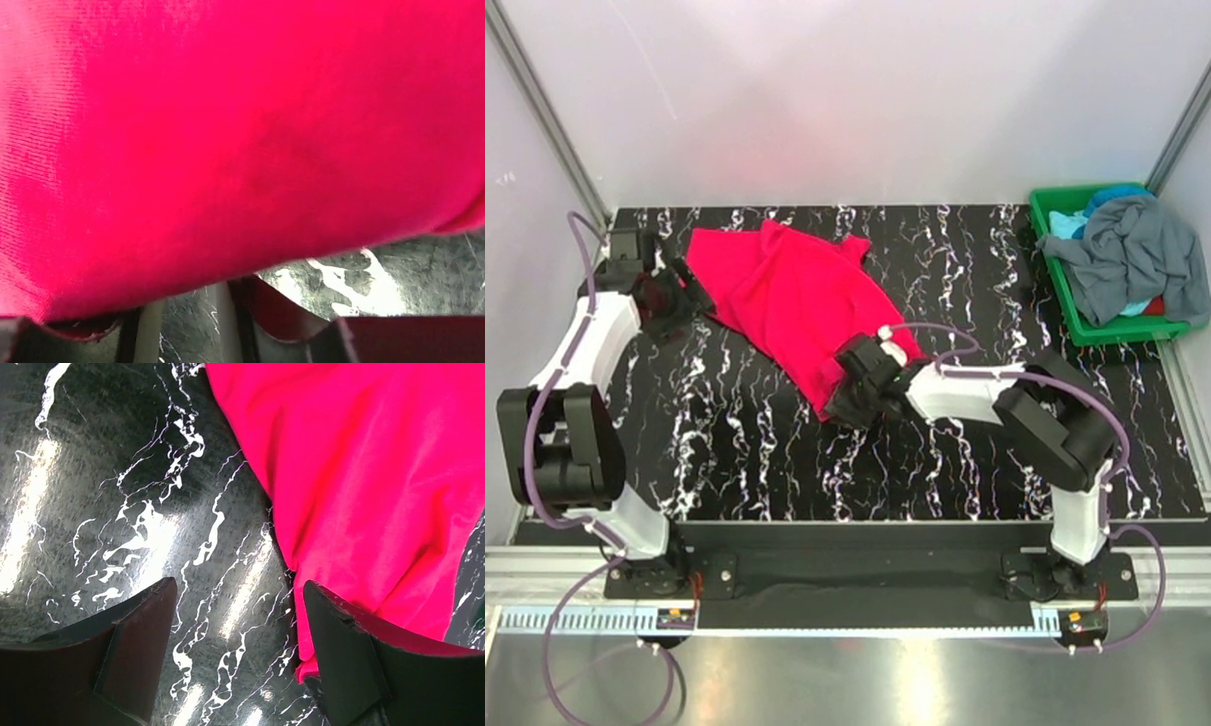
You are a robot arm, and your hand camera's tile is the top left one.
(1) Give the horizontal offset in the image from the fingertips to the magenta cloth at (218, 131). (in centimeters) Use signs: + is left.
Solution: -0.6
